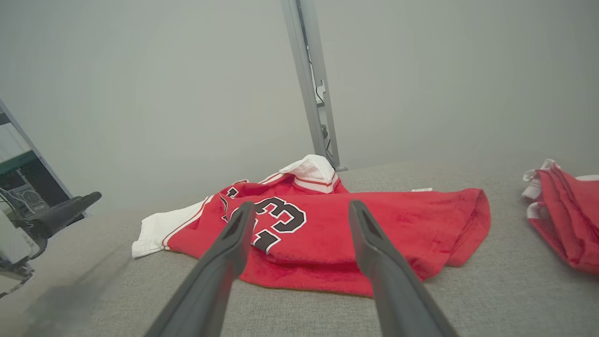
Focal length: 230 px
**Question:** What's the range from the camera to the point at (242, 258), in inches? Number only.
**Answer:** 3.3

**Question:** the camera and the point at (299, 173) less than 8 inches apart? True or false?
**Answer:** False.

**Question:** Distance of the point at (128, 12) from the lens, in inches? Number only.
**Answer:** 22.2

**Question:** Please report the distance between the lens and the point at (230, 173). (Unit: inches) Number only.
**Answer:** 30.2

